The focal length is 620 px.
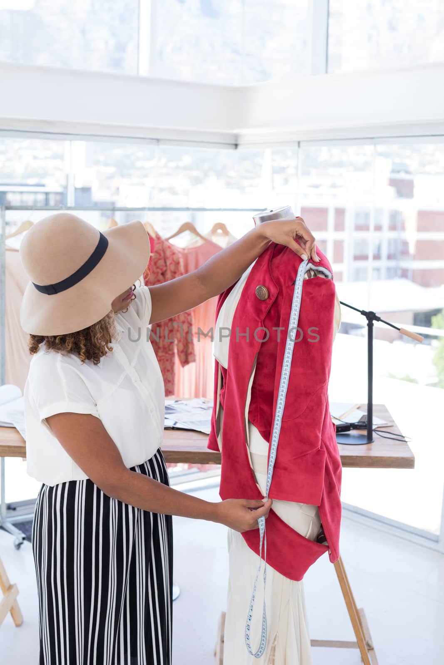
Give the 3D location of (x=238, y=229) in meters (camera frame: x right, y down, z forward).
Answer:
(0.10, -0.65, 3.89)

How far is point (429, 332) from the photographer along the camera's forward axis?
133 inches

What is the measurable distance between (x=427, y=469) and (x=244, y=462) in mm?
2277

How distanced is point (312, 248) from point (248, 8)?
9.63 ft

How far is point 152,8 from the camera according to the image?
357 centimetres

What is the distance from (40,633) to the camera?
164 cm

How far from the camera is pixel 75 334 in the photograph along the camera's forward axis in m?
1.47

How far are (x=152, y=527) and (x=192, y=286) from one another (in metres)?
0.68

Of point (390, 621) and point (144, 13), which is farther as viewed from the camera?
point (144, 13)

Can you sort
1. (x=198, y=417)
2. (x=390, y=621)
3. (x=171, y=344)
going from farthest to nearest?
(x=171, y=344), (x=390, y=621), (x=198, y=417)

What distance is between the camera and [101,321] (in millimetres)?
1505

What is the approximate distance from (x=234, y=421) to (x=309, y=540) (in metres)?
0.37

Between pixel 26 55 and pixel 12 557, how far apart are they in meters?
2.71

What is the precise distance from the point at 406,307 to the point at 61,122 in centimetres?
218

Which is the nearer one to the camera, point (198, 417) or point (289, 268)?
point (289, 268)

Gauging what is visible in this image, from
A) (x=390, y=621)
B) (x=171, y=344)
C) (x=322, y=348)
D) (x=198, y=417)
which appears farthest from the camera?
(x=171, y=344)

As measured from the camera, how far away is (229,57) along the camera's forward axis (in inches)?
154

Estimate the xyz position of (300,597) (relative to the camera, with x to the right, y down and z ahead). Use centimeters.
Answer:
(21, 72, 168)

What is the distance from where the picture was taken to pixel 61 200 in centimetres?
364

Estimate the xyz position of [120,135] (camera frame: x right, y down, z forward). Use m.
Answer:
(-0.59, -1.15, 3.61)

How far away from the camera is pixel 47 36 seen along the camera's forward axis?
3426 mm

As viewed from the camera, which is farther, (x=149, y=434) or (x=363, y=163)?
(x=363, y=163)

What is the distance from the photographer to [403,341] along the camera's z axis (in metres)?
3.51
